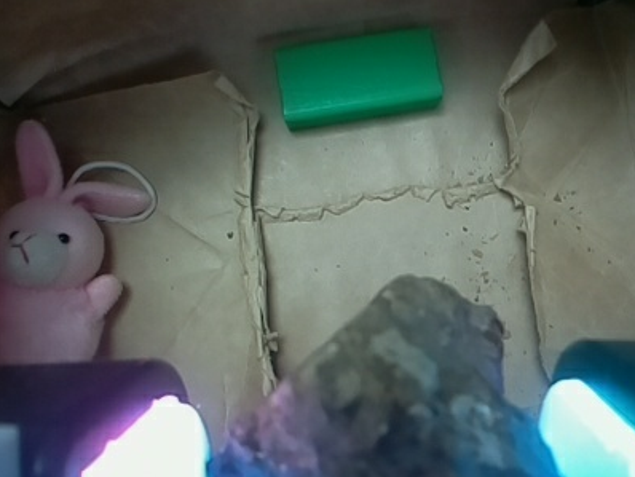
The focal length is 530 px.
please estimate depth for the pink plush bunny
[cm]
Approx. 18.9 cm.
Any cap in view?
No.
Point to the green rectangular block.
<358, 77>
